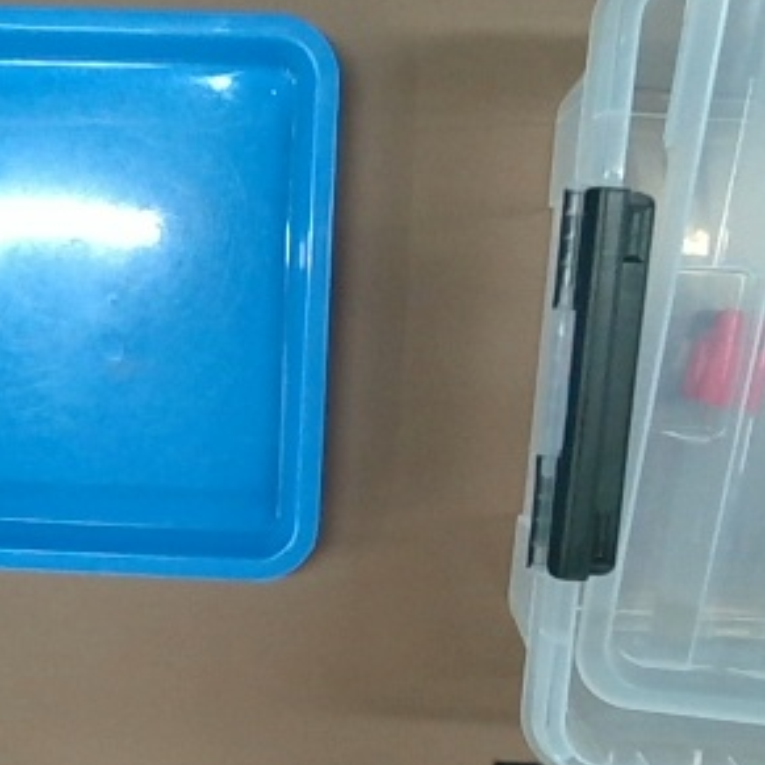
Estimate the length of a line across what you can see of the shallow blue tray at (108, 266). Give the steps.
Real span ≈ 33.1 cm
Edges: (100, 573), (115, 11)
Apparent span = sqrt((115 - 100)^2 + (573 - 11)^2) = 562 px
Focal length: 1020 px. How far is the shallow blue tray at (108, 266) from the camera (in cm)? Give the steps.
Depth = focal length * real span / apparent span = 1020 * 33.1 / 562 = 60.1 cm
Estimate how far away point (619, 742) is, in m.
0.494
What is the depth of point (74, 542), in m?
0.640
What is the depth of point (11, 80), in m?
0.613
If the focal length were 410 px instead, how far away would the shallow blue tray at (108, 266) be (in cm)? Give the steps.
Depth = focal length * real span / apparent span = 410 * 33.1 / 562 = 24.1 cm
